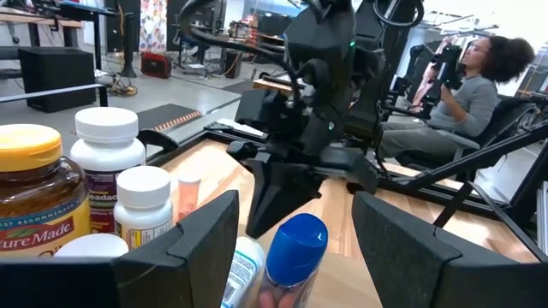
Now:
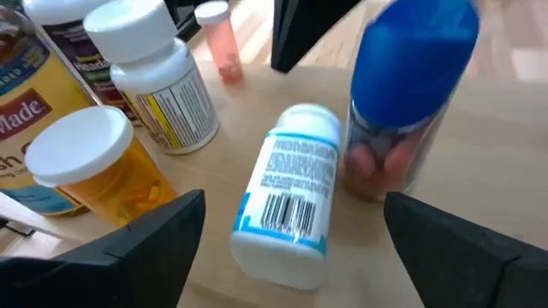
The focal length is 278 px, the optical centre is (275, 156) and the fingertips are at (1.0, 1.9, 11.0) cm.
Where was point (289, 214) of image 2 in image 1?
out of view
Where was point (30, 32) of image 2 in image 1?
[83, 178]
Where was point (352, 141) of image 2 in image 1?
[262, 288]
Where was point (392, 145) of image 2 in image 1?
[283, 294]
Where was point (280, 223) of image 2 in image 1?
out of view
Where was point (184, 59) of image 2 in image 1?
[169, 212]
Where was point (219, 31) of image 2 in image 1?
[189, 190]
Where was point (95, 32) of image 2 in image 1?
[125, 188]
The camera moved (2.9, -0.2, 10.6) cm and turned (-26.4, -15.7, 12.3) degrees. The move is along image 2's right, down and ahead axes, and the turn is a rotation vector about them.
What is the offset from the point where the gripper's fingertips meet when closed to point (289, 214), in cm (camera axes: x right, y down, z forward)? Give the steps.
Match in image 1: out of view, so can't triangulate
Depth by eye ≈ 10.1 cm
Right of the camera = (x - centre x) * depth / focal length = (289 - 275) * 10.1 / 278 = 0.5 cm
Down from the camera = (y - centre y) * depth / focal length = (214 - 156) * 10.1 / 278 = 2.1 cm
Offset = (right, down, depth) - fingertips = (0.5, 2.1, 10.1) - (1.0, 1.9, 11.0) = (-0.5, 0.2, -0.9) cm
Would closing now pinch that exact spot? yes
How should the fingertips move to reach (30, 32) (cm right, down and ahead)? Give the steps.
Match in image 1: (83, 178)
Lens distortion: small
Corrected for the turn = (83, 178) rotated by (26.4, 15.7, -12.3) degrees = (170, 81)
Disparity in x = 170 - 30 = 140 px
Pixels from centre = 170 - 275 = -105 px
Depth = (focal length * move right - pixels from centre * move ahead) / disparity = (278 * 2.9 - (-105) * 10.6) / 140 = (806.2 - (-1113)) / 140 = 1919.2 / 140 = 13.7 cm
Right of the camera ≈ -12.2 cm
Down from the camera ≈ -6.2 cm
Offset = (right, down, depth) - fingertips = (-12.2, -6.2, 13.7) - (1.0, 1.9, 11.0) = (-13.2, -8.1, 2.7) cm
Would closing now pinch that exact spot? no
